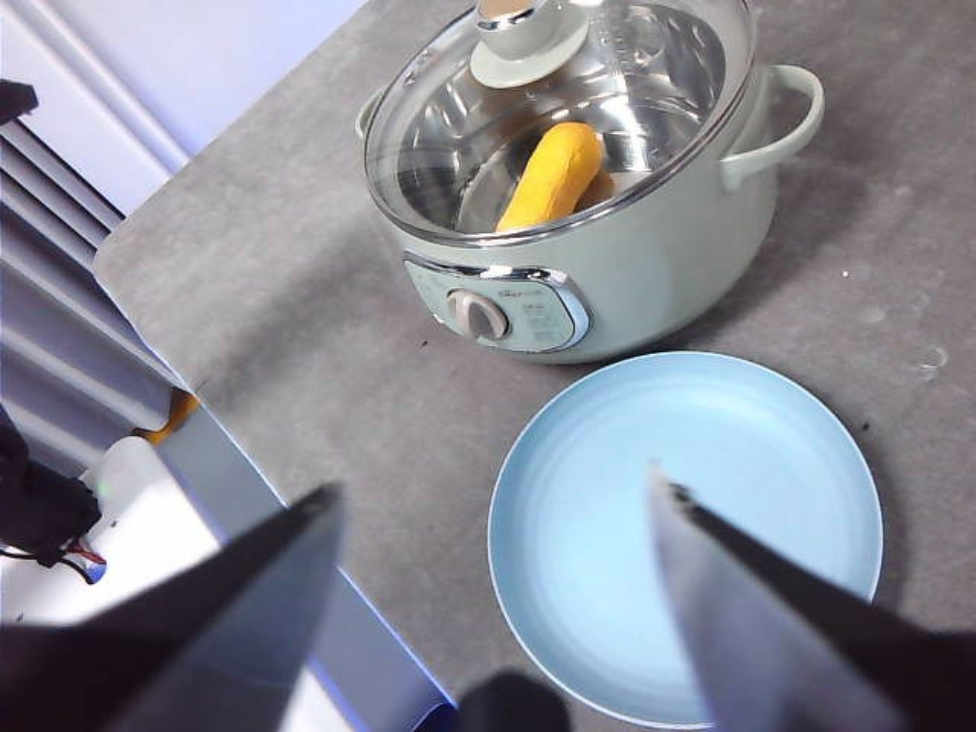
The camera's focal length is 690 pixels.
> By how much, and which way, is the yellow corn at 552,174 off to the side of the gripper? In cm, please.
My estimate is 3.5 cm to the right.
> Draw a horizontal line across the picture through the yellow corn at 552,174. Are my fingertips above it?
No.
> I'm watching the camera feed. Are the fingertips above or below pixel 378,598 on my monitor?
The fingertips appear above pixel 378,598 in the shot.
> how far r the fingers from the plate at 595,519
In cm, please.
About 27.1 cm.
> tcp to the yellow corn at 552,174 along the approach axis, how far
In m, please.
0.344 m along the approach axis.
